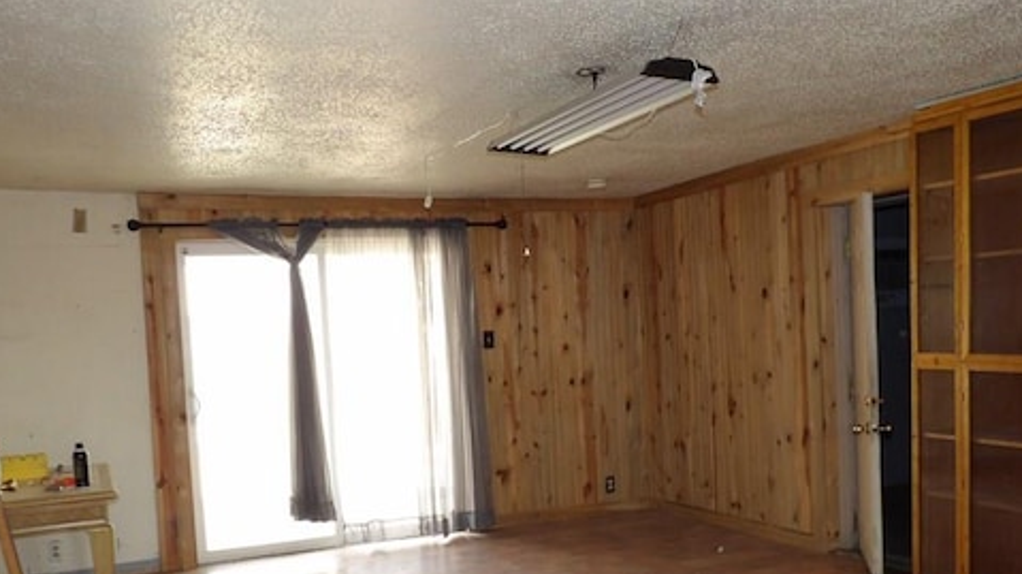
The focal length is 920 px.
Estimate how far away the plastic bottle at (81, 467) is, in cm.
427.0
